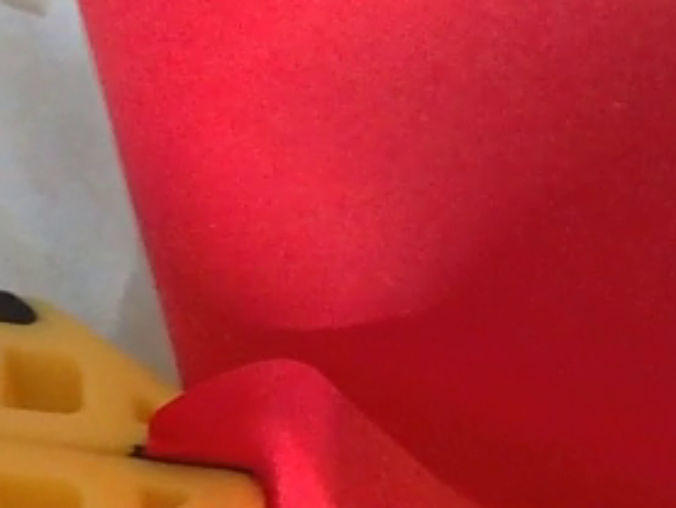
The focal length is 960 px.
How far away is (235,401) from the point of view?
0.367 ft

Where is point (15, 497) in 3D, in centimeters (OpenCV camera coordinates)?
(-3.5, 2.7, 10.3)

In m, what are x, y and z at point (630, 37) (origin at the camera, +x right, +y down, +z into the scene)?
(0.022, -0.016, 0.074)

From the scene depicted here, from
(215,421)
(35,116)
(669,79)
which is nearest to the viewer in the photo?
(669,79)

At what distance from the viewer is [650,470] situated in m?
0.08

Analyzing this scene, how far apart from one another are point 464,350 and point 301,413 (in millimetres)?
23

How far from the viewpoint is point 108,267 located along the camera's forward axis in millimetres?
139

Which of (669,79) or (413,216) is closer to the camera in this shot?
(669,79)

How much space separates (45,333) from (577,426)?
69 mm

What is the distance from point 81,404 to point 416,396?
4.4cm

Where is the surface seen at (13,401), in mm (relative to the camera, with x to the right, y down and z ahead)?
(-40, 18, 116)

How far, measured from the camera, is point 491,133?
8.5cm

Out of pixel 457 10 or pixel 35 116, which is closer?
pixel 457 10

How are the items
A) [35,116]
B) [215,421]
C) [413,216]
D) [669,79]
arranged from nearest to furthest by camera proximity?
[669,79]
[413,216]
[215,421]
[35,116]

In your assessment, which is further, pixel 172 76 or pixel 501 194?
pixel 172 76

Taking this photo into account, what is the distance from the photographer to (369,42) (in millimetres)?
94

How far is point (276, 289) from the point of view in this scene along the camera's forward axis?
0.11 metres

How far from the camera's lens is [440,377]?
9.6cm

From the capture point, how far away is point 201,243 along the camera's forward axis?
0.387 ft

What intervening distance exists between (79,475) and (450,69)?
5.9cm

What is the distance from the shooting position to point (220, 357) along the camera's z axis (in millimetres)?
121
